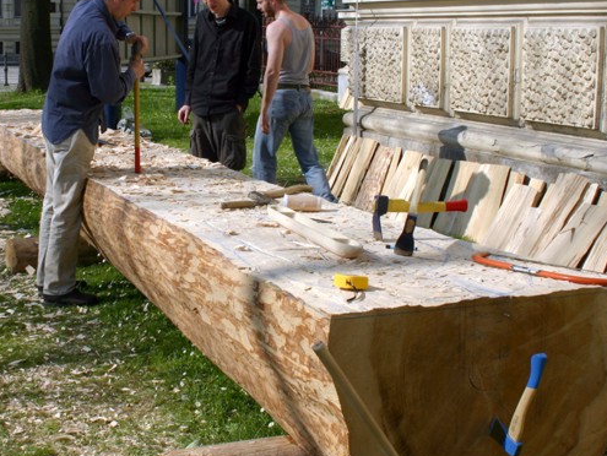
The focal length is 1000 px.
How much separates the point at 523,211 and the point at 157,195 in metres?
2.58

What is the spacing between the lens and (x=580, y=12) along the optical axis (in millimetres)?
6360

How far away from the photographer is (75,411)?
4.25 m

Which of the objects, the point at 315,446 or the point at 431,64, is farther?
the point at 431,64

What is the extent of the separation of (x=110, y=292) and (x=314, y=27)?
1743 centimetres

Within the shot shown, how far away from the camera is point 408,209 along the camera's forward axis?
3.61 meters

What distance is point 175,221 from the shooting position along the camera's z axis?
4.30 meters

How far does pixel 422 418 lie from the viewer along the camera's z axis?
9.71 feet

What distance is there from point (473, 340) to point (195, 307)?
4.45 ft

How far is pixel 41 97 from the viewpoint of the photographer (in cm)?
1757

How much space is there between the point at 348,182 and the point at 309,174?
3.91 feet

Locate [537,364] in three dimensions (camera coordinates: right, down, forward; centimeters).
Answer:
(64, 38, 274)

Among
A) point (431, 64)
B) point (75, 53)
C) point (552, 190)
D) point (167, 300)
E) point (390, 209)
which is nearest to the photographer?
point (390, 209)

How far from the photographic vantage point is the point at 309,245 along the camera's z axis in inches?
150

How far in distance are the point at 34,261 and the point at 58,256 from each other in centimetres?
90

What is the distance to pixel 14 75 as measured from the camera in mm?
29756

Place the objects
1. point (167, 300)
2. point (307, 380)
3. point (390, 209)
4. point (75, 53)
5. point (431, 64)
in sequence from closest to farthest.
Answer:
1. point (307, 380)
2. point (390, 209)
3. point (167, 300)
4. point (75, 53)
5. point (431, 64)

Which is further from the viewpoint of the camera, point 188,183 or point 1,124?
point 1,124

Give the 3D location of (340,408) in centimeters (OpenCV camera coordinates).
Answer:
(10, 51, 281)

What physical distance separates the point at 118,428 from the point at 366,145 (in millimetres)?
4885

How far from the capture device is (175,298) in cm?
424

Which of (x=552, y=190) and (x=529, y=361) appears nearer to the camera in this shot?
(x=529, y=361)

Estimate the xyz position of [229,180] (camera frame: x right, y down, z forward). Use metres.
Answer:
(-0.41, -0.26, 5.56)
